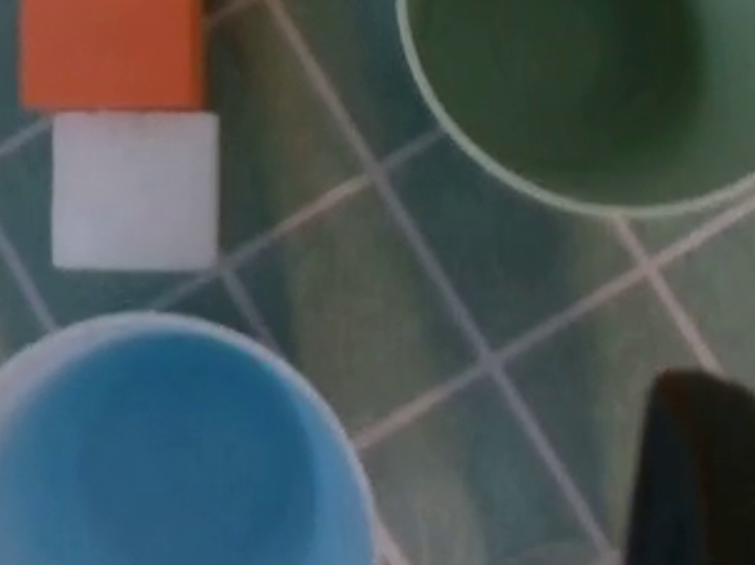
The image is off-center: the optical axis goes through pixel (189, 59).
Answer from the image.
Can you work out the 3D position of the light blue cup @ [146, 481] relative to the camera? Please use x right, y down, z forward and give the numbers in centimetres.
(-1.0, 9.1, 33.0)
